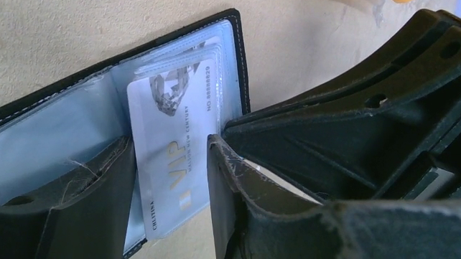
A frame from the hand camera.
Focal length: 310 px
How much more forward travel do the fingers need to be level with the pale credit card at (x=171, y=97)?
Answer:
1.6 cm.
